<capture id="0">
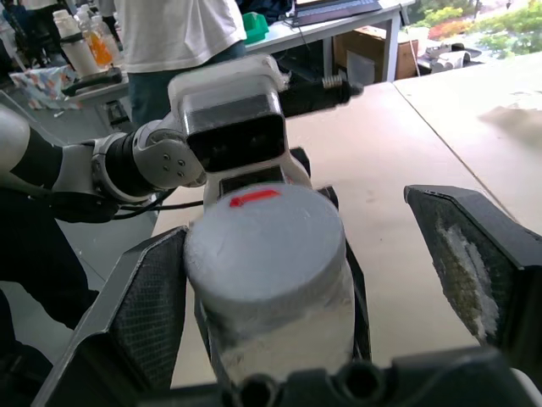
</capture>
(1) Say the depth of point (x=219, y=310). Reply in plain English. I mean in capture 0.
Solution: The camera's distance to point (x=219, y=310) comes out to 8.6 centimetres.
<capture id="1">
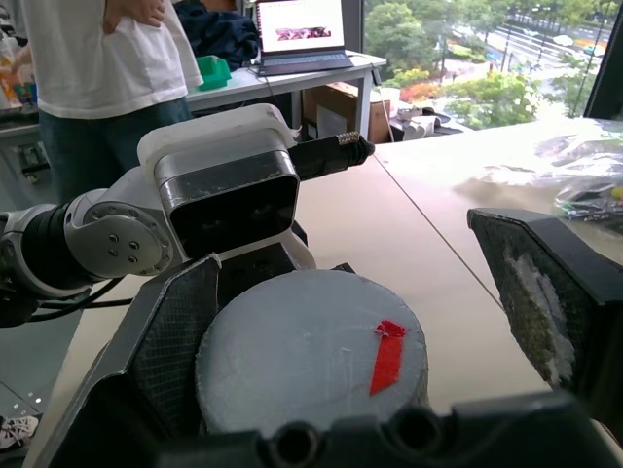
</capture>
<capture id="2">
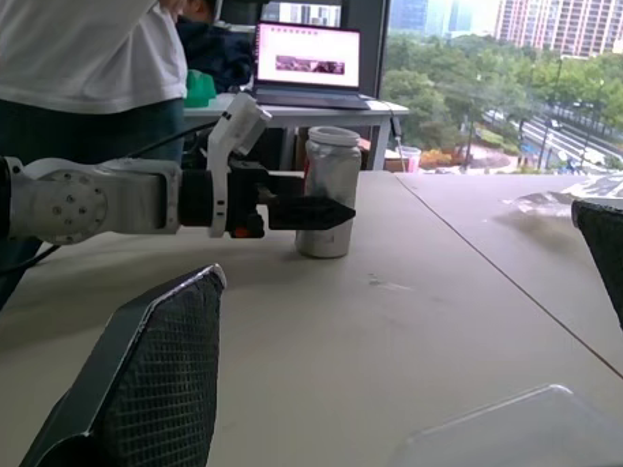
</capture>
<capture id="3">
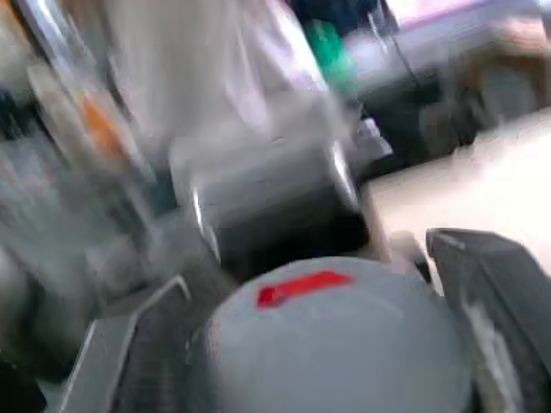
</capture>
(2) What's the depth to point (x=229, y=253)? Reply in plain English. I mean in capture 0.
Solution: Point (x=229, y=253) sits 9.2 centimetres from the camera.
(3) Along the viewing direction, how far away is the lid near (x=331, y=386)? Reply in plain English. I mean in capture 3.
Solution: The lid near (x=331, y=386) is at a depth of 8.0 centimetres.
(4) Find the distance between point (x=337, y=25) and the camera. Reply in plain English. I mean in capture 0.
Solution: Point (x=337, y=25) is at a depth of 126.2 centimetres.
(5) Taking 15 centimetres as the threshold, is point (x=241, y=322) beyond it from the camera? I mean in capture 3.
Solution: No
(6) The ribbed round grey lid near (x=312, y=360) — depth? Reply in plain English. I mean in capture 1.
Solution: The z-distance from the camera to the ribbed round grey lid near (x=312, y=360) is 7.6 centimetres.
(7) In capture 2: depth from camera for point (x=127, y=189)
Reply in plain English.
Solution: Along the camera's viewing axis, point (x=127, y=189) is 39.9 centimetres out.
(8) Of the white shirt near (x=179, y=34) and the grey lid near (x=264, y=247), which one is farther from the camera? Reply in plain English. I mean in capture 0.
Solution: Checking the grey lid near (x=264, y=247) against the white shirt near (x=179, y=34), the farther from the camera turns out to be the white shirt.
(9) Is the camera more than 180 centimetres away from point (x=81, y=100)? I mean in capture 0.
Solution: No
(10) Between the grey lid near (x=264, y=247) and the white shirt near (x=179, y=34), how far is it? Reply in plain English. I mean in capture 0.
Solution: The white shirt near (x=179, y=34) and the grey lid near (x=264, y=247) sit about 98.0 centimetres from each other.
